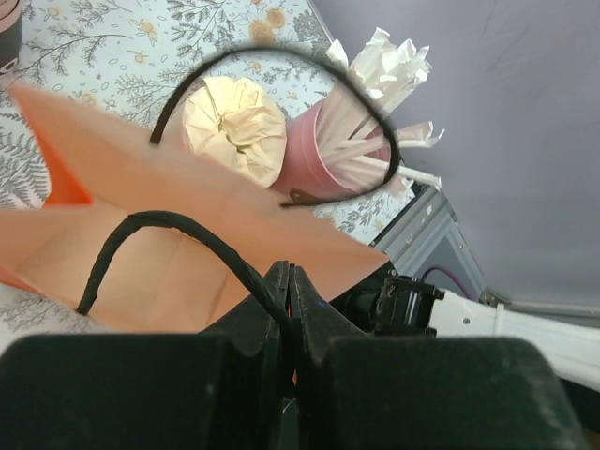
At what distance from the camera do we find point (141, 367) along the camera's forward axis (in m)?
0.03

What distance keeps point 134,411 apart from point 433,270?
26.75 inches

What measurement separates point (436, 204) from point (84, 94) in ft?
1.88

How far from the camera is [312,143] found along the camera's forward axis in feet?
1.15

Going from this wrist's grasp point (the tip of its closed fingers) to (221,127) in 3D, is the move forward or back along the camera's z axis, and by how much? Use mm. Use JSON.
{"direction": "forward", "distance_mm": 198}

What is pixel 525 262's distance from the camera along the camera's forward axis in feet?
2.08

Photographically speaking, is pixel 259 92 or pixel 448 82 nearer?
pixel 259 92

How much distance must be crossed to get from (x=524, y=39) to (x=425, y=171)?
0.829 feet

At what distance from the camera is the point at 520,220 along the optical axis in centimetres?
59.4

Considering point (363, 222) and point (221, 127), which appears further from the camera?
point (363, 222)

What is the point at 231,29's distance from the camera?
490mm

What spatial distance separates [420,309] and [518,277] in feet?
1.19

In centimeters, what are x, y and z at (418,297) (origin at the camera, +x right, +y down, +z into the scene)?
(14.5, 8.0, 42.1)

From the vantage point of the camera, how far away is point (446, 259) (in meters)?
0.67

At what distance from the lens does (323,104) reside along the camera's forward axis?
13.97 inches

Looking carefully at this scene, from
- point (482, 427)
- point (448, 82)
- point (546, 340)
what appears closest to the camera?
point (482, 427)

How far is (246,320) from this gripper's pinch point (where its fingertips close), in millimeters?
64

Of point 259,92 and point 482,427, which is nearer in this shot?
point 482,427

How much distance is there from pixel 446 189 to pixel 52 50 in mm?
605

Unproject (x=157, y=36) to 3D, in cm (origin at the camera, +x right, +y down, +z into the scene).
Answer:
(-16.3, -23.0, 43.6)

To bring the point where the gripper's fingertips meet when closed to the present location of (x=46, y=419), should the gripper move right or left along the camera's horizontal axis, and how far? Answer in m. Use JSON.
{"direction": "left", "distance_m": 0.018}

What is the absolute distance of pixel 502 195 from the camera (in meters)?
0.59

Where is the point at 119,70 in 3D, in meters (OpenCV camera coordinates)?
(-0.195, -0.178, 0.410)

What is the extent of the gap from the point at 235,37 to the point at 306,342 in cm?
51.1

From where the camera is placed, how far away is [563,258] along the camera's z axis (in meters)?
0.58

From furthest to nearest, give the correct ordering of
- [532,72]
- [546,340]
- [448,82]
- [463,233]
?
[463,233], [448,82], [532,72], [546,340]

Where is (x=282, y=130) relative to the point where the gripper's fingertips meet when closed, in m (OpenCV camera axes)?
(-0.009, -0.118, 0.228)
